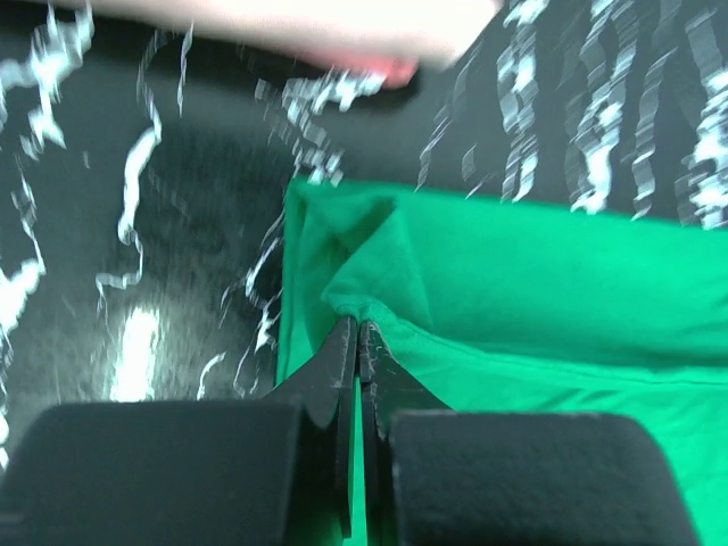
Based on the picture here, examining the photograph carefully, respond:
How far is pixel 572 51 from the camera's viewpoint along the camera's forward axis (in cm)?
27.1

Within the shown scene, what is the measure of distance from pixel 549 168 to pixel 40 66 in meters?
0.260

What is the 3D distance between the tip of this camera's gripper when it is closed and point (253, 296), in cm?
8.0

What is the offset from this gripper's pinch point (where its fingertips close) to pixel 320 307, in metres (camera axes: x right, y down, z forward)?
(-0.020, -0.005, 0.060)

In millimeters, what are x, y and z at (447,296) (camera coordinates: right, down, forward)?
(44, 10, 237)

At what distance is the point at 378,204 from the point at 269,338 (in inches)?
3.29

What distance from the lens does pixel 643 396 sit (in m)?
0.279

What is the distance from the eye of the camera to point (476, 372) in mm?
245

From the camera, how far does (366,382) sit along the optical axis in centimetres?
9.4

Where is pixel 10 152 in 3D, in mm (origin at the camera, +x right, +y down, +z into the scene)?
(-146, -51, 181)

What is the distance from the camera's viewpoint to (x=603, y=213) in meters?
0.271

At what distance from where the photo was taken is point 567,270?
10.18 inches

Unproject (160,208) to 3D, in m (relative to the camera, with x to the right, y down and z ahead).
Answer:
(-0.092, -0.031, 0.198)

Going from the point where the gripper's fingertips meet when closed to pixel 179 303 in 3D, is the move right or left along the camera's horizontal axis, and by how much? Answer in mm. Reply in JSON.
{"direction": "left", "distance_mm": 82}

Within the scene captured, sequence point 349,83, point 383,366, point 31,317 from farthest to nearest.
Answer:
1. point 349,83
2. point 31,317
3. point 383,366

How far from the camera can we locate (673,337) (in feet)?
0.928

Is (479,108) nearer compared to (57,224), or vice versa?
(57,224)

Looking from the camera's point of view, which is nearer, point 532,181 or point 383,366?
point 383,366

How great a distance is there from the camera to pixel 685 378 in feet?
0.924

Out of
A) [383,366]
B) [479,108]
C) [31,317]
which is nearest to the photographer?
[383,366]

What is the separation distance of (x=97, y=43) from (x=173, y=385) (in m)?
0.154

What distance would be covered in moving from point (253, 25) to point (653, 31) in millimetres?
271

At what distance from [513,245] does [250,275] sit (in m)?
0.143

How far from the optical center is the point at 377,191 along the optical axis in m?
0.219

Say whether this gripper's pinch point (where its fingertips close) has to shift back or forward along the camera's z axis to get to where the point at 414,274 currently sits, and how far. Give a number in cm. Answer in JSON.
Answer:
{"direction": "forward", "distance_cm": 7.3}
